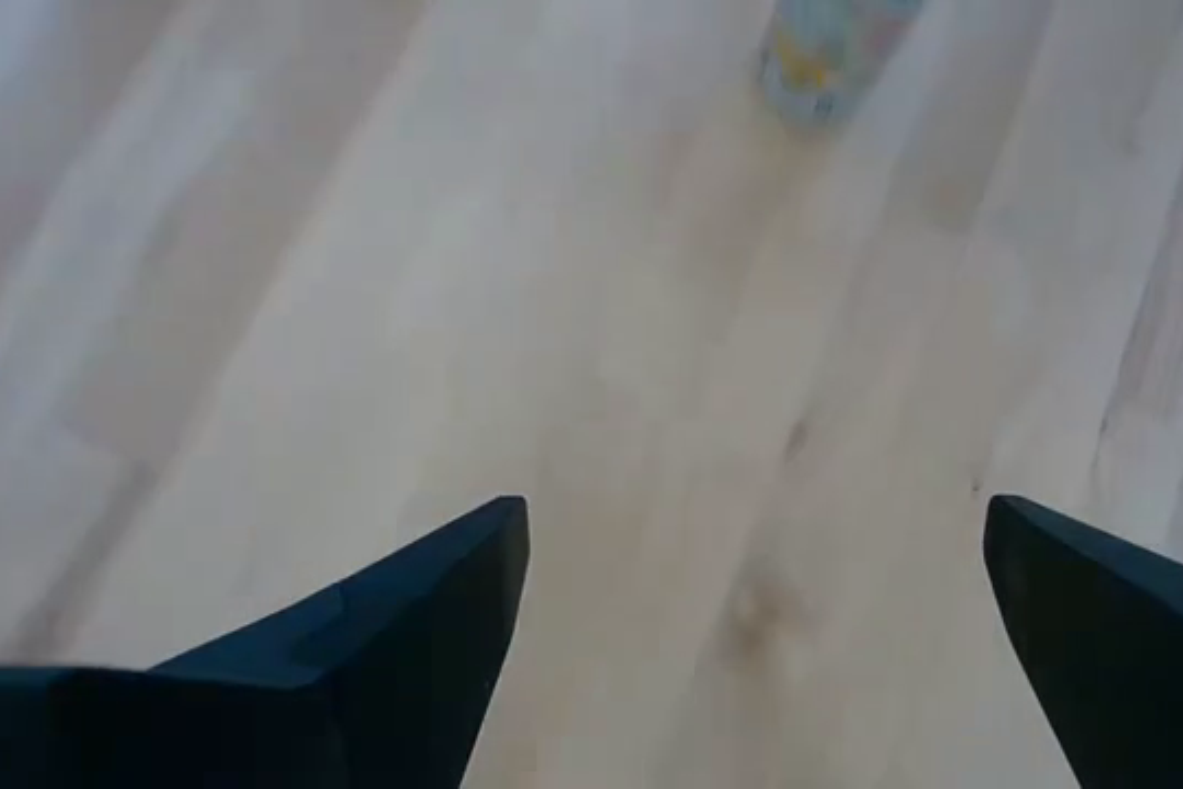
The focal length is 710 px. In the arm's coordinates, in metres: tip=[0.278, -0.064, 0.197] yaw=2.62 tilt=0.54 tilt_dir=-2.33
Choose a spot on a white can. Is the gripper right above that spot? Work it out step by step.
White can: pixel (835, 36)
Going straight down, the gripper lands at: (641, 528)
Gap right in the picture ≈ 0.076 m
Gap up in the picture ≈ 0.206 m
Picture right, in the arm's axes = (cos(yaw), sin(yaw)) = (cos(2.62), sin(2.62)) = (-0.867, 0.498)
Picture up, in the arm's axes = (-sin(yaw), cos(yaw)) = (-0.498, -0.867)
Move = gap right · picture right + gap up · picture up = 0.076 · (-0.867, 0.498) + 0.206 · (-0.498, -0.867) = (-0.168, -0.141) m
Target = tip + move = (0.278, -0.064) + (-0.168, -0.141) = (0.110, -0.205) m
Length of the move = √((-0.168)² + (-0.141)²) = 0.219 m
Lined up (within 0.02 m)? 0.219 ≥ 0.02, so no
